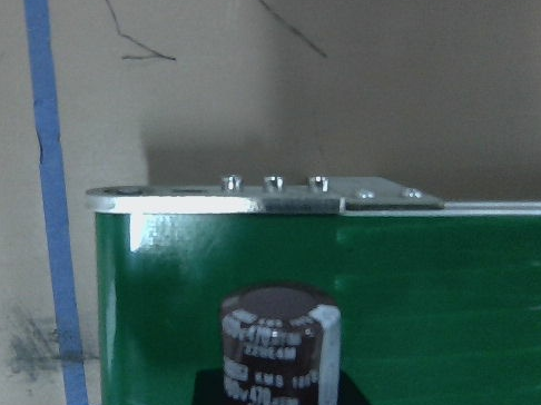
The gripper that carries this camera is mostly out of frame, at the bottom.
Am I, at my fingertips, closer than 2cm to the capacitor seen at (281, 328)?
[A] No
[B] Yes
A
